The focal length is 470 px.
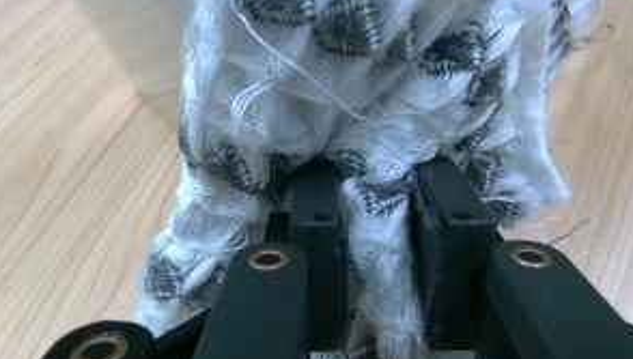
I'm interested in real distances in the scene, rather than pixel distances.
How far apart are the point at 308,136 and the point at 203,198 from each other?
0.027m

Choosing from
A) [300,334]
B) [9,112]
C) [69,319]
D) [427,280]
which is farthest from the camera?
[9,112]

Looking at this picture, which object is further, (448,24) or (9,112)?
(9,112)

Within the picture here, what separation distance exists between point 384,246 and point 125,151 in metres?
0.151

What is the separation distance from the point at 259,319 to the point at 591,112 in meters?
0.160

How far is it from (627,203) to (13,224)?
0.228 metres

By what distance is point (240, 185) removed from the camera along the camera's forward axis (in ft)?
0.327

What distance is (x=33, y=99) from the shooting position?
9.44 inches

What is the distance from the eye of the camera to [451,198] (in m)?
0.084

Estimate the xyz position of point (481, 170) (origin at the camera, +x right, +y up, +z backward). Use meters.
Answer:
(0.036, 0.002, -0.101)

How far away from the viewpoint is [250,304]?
2.56 inches

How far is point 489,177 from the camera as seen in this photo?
0.100m

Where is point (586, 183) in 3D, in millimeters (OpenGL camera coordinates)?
(91, -1, -153)

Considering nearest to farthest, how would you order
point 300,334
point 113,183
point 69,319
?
point 300,334 < point 69,319 < point 113,183

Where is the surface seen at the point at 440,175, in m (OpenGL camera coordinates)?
(0.025, 0.001, -0.093)

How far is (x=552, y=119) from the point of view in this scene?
0.562 feet

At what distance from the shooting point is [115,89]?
0.232 metres

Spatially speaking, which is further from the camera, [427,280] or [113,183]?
[113,183]

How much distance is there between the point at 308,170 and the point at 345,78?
2.1cm

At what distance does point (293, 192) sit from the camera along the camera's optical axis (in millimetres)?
92

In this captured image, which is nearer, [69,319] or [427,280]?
[427,280]

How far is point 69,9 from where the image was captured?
28.7 cm
